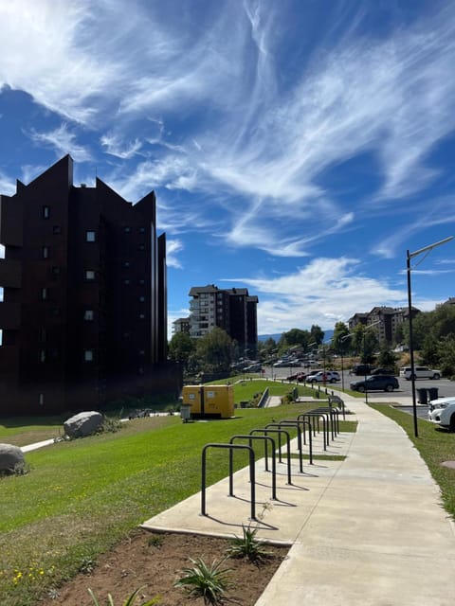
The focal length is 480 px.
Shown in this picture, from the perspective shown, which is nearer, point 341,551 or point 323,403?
point 341,551

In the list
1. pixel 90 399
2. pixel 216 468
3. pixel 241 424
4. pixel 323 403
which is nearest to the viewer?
pixel 216 468

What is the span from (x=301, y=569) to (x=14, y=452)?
11.8m

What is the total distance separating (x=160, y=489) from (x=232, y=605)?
425cm

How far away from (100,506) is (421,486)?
212 inches

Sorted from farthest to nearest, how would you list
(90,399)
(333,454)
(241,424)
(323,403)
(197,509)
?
(90,399) → (323,403) → (241,424) → (333,454) → (197,509)

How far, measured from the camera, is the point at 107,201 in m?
55.5

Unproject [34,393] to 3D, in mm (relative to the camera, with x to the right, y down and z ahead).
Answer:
(-18515, 8689, 46031)

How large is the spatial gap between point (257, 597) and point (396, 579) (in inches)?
52.6

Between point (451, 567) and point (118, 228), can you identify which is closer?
point (451, 567)

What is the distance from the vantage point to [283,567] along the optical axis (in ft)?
15.5

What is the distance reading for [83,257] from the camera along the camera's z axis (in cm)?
4906

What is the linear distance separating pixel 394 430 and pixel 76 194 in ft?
139

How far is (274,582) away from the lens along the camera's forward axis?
4383 mm

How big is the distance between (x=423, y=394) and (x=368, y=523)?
75.4ft

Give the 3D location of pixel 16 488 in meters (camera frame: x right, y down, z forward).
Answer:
(-4.83, 4.25, 10.99)

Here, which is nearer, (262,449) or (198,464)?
(198,464)

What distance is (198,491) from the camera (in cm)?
787

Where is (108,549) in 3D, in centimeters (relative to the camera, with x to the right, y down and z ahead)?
(-129, 268, 521)

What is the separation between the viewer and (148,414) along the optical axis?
38.0 m

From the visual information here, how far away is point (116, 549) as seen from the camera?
5.27 metres

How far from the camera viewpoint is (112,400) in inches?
2016

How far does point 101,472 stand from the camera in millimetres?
11461
